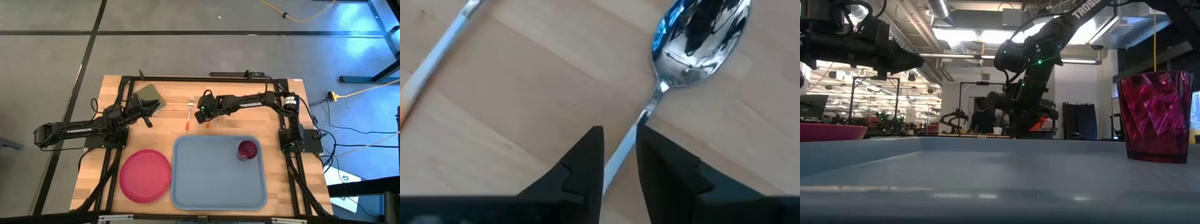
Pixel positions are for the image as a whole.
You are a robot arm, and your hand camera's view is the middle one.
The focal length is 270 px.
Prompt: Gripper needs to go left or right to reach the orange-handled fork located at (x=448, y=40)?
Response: left

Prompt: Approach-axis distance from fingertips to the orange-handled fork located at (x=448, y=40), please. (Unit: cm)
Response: roughly 3.8 centimeters

